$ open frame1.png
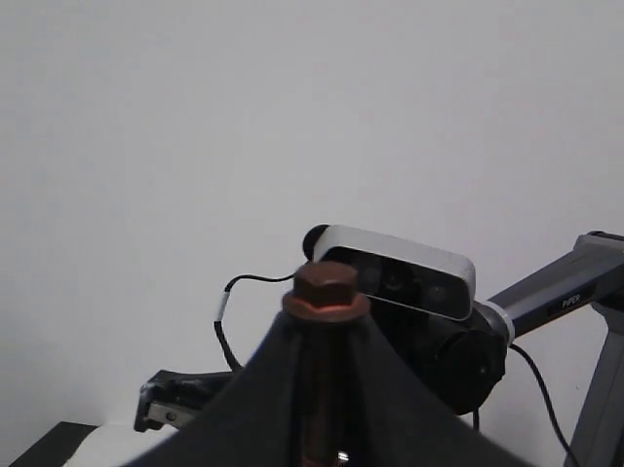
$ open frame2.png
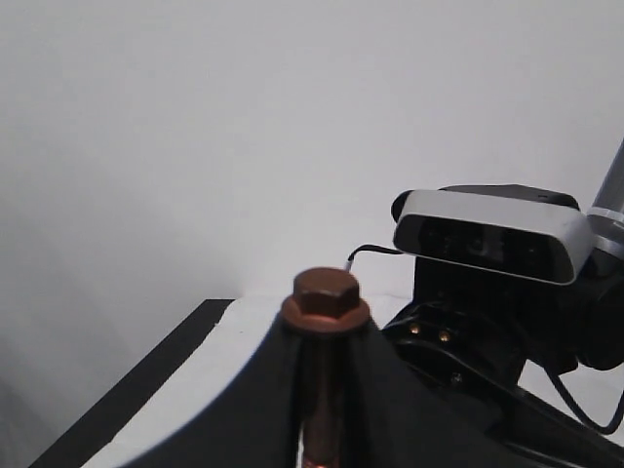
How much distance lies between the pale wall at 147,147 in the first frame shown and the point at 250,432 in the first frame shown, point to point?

0.685 m

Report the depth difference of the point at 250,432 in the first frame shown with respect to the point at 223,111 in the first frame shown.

-0.614 m

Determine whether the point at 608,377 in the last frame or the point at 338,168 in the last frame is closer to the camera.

The point at 608,377 in the last frame

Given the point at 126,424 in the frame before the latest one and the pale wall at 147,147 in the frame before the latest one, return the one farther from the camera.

The point at 126,424 in the frame before the latest one

